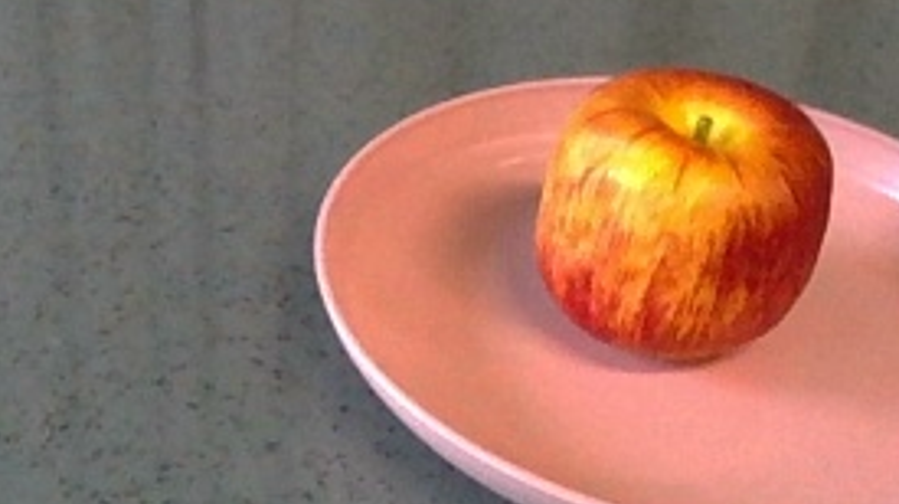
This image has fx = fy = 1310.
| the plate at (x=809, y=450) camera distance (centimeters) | 30.7 |
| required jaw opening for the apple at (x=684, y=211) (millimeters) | 65 |
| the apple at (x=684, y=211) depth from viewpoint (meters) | 0.298 |
